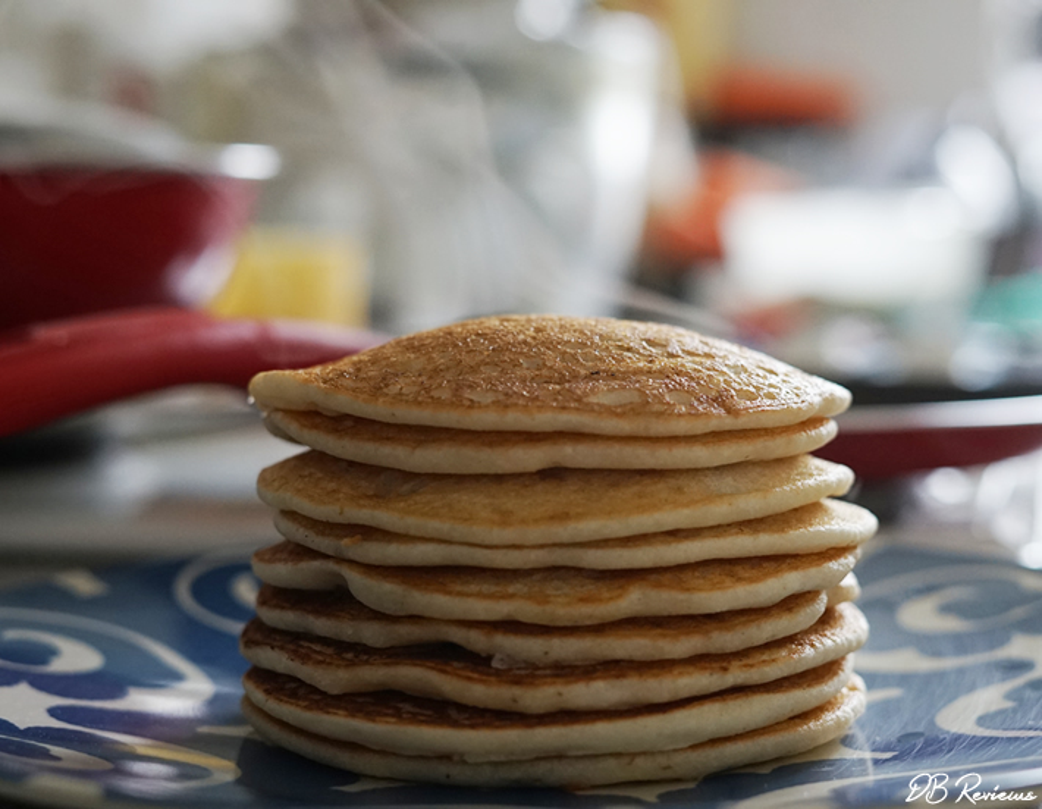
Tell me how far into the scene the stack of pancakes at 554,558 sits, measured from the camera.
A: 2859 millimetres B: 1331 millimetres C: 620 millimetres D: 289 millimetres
D

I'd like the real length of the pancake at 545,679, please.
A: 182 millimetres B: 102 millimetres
B

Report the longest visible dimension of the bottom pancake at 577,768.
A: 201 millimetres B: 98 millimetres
B

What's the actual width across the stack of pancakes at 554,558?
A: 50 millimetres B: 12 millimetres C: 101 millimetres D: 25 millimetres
C

